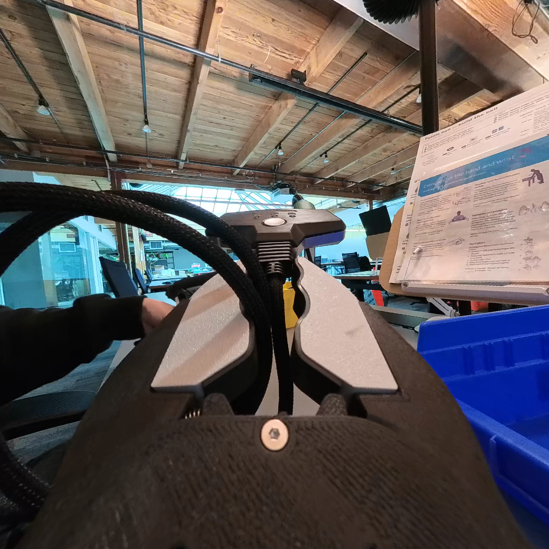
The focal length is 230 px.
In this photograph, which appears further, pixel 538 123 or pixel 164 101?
pixel 164 101

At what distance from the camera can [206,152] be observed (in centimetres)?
489.3

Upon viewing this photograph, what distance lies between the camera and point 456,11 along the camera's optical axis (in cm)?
191.2

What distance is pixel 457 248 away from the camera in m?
0.427

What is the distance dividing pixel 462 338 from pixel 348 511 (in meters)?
0.234

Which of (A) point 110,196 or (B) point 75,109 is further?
(B) point 75,109

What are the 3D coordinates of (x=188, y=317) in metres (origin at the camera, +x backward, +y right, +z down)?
(-0.085, -0.032, 0.016)

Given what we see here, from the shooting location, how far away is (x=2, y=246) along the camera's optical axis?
66 mm

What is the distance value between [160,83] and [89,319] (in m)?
3.998

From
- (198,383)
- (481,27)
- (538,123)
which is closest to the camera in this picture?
(198,383)

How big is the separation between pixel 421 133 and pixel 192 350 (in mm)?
5336

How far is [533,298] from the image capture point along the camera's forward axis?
0.319 meters

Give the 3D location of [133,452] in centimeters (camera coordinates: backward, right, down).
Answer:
(-4.7, -2.9, 3.7)

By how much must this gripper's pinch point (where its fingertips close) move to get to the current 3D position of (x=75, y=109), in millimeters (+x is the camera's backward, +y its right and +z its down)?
(-3225, -2906, -2412)

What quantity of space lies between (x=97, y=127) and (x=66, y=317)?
449.8 cm

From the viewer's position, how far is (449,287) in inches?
15.66

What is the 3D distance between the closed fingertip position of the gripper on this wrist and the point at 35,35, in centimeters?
407.8

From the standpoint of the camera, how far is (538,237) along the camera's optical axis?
13.63 inches

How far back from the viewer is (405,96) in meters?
3.704

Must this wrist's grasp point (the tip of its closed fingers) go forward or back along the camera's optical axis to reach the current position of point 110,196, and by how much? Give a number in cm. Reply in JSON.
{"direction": "back", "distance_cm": 7.8}

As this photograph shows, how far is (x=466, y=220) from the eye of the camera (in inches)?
17.09

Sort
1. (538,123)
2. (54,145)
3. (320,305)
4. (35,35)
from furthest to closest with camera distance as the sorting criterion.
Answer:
(54,145), (35,35), (538,123), (320,305)

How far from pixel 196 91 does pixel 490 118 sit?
3456 mm

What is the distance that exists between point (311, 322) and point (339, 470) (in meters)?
0.044

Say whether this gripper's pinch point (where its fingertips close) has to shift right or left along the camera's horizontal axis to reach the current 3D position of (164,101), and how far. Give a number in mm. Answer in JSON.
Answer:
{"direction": "left", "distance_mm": 1628}

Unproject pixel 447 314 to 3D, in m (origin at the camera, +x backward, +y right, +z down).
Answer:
(-0.526, 0.396, 0.091)

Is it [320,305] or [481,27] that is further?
[481,27]
